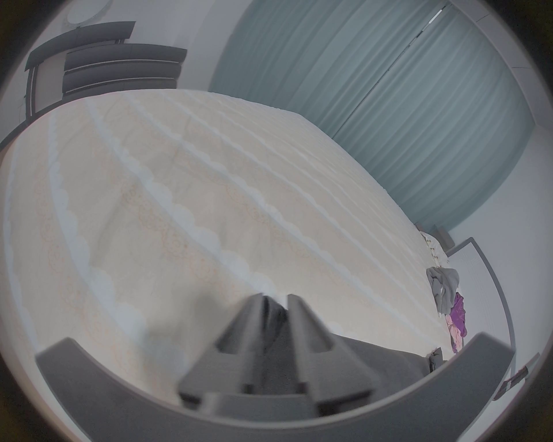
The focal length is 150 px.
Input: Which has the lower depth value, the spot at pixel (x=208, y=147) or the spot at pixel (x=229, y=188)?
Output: spot at pixel (x=229, y=188)
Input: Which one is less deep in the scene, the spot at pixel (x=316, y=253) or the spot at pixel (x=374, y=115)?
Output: spot at pixel (x=316, y=253)
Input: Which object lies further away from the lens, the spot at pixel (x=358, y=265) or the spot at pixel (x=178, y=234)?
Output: spot at pixel (x=358, y=265)
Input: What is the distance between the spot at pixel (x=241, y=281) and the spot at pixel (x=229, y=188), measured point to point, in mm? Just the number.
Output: 98
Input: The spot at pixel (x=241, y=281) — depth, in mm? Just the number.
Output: 106
